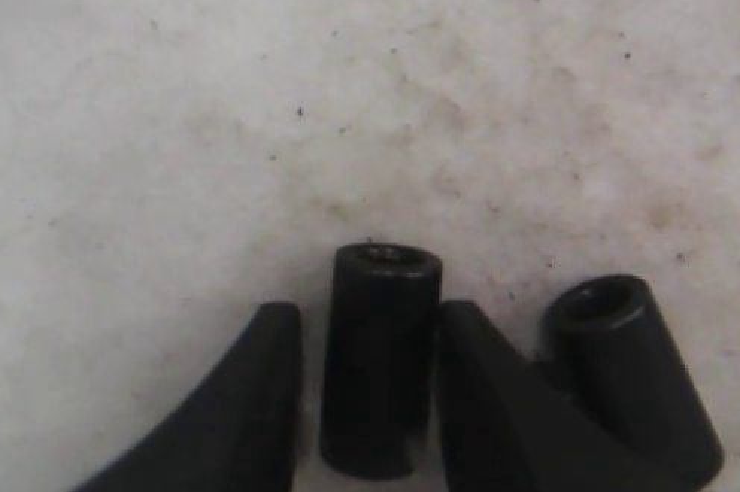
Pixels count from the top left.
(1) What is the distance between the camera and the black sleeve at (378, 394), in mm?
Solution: Somewhere near 109 mm.
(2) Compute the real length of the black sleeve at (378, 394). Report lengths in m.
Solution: It comes to about 0.036 m.
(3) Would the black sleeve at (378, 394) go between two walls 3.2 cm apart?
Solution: yes
